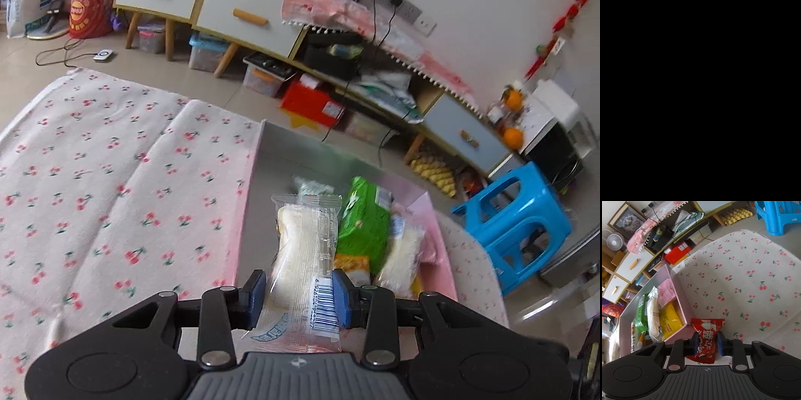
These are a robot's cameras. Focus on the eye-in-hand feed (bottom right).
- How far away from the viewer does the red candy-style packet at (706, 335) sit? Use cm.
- Around 12.4 cm.
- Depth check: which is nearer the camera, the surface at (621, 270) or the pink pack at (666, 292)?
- The pink pack at (666, 292).
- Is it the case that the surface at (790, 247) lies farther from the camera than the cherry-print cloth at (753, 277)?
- Yes.
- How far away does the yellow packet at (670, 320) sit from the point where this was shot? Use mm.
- Around 215 mm.
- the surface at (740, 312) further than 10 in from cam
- No.
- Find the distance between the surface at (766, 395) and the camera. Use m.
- Around 0.030 m.
